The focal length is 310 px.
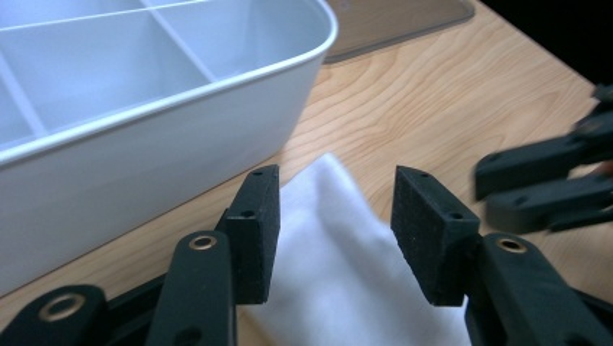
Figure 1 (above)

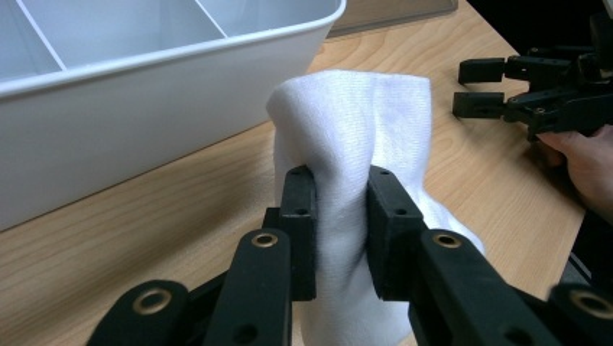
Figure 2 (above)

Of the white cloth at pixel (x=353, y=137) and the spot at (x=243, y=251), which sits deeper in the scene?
the white cloth at pixel (x=353, y=137)
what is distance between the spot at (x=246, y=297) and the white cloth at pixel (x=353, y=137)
2.3 inches
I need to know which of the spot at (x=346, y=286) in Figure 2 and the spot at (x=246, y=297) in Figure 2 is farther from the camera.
the spot at (x=346, y=286) in Figure 2
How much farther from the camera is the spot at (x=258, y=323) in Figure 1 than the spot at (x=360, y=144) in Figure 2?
3.9 inches
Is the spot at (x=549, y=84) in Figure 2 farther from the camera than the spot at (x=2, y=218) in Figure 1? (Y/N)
Y
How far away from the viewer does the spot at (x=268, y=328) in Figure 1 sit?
7.7 inches
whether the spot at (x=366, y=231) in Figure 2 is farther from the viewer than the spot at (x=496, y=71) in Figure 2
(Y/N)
N
